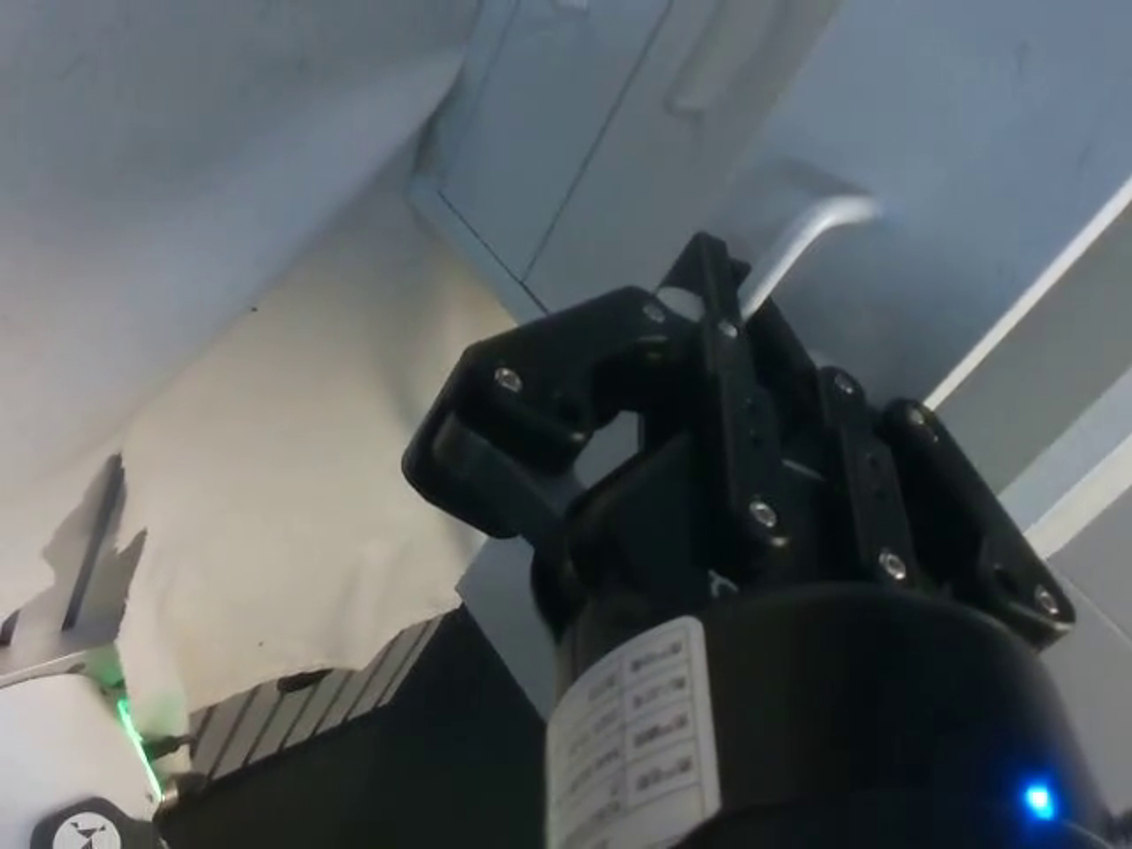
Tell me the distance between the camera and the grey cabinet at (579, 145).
Around 49.2cm.
